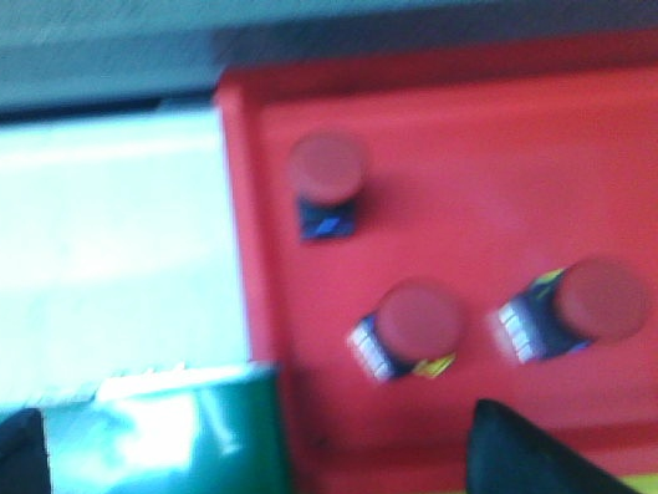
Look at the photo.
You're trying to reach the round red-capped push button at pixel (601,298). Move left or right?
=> right
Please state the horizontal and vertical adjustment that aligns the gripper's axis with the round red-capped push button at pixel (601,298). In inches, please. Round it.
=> right 6in, down 1in
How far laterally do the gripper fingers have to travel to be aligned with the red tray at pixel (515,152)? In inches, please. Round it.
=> right 6in
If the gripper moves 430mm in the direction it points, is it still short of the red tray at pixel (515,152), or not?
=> no
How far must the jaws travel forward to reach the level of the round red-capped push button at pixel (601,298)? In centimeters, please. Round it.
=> 15cm
